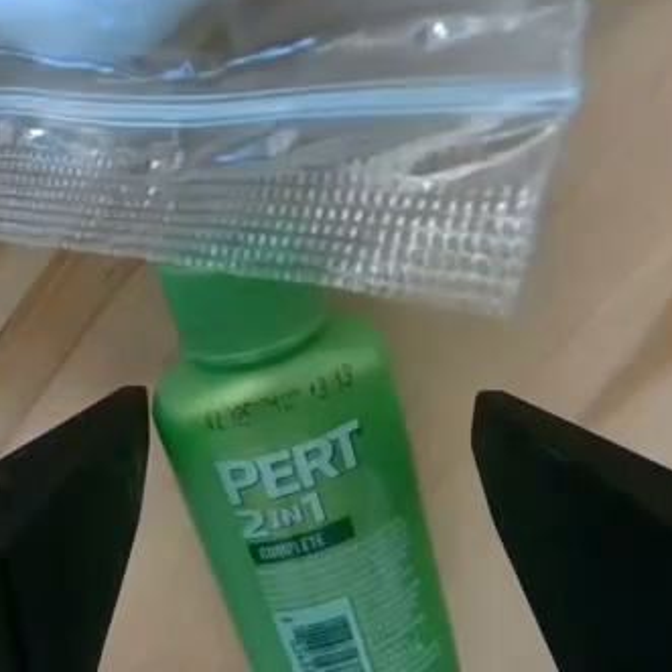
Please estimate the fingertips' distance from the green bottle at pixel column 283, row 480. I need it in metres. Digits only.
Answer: 0.018
